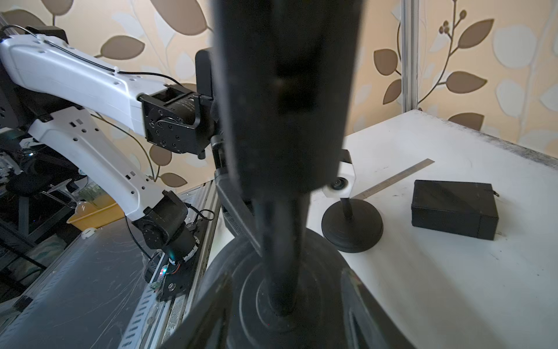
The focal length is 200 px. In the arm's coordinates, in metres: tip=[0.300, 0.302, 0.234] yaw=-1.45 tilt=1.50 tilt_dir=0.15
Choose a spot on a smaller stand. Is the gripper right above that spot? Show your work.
Smaller stand: pixel (351, 221)
Where the gripper would land: (305, 322)
Offset right in the image ≈ 0.068 m
Offset up in the image ≈ 0.221 m
Image right, in the arm's axes = (cos(yaw), sin(yaw)) = (cos(-1.45), sin(-1.45)) = (0.121, -0.993)
Image up, in the arm's axes = (-sin(yaw), cos(yaw)) = (0.993, 0.121)
Move = offset right × image right + offset up × image up = 0.068 × (0.121, -0.993) + 0.221 × (0.993, 0.121) = (0.228, -0.041) m
New position = tip + move = (0.300, 0.302) + (0.228, -0.041) = (0.528, 0.261) m
Length of the move = √(0.228² + (-0.041)²) = 0.232 m
Lined up (within 0.02 m)? 0.232 ≥ 0.02, so no
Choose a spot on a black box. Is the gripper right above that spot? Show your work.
Black box: pixel (454, 207)
Where the gripper would land: (305, 322)
Offset right in the image ≈ 0.211 m
Offset up in the image ≈ 0.173 m
Image right, in the arm's axes = (cos(yaw), sin(yaw)) = (cos(-1.45), sin(-1.45)) = (0.121, -0.993)
Image up, in the arm's axes = (-sin(yaw), cos(yaw)) = (0.993, 0.121)
Move = offset right × image right + offset up × image up = 0.211 × (0.121, -0.993) + 0.173 × (0.993, 0.121) = (0.197, -0.189) m
New position = tip + move = (0.300, 0.302) + (0.197, -0.189) = (0.497, 0.113) m
Length of the move = √(0.197² + (-0.189)²) = 0.273 m
Lined up (within 0.02 m)? 0.273 ≥ 0.02, so no
